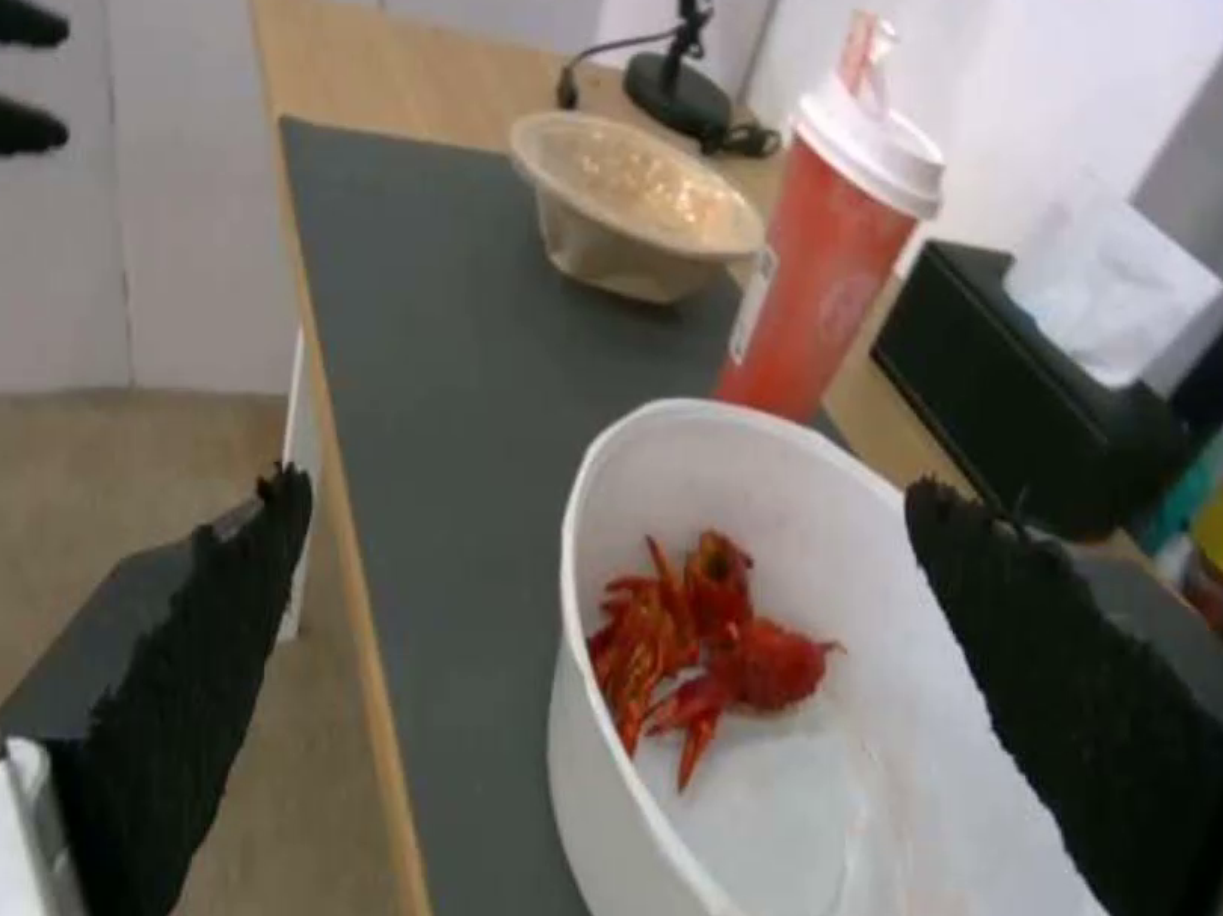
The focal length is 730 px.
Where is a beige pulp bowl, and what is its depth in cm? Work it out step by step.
Pixel: (657, 251)
Edge pixels: (513, 161), (730, 260)
Apparent size = √((730 − 513)² + (260 − 161)²) = 239 px
Real size ≈ 16.8 cm
Depth = focal length × real size ÷ apparent size = 730 × 16.8 ÷ 239 = 51.3 cm
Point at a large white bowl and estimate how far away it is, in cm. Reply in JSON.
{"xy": [858, 832], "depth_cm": 35.3}
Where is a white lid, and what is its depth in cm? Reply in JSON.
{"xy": [884, 153], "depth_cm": 36.1}
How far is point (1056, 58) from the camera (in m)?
0.703
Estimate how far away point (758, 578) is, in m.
0.396
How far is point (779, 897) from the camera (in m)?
0.330
